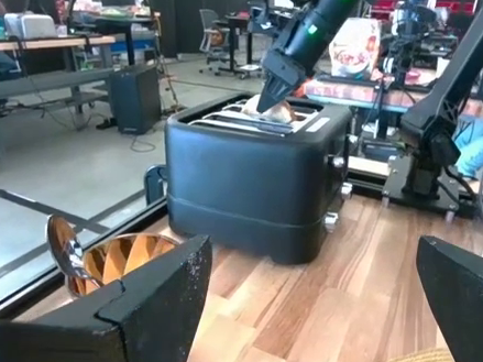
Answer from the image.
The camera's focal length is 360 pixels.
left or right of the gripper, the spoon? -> left
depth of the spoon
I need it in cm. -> approx. 27.0 cm
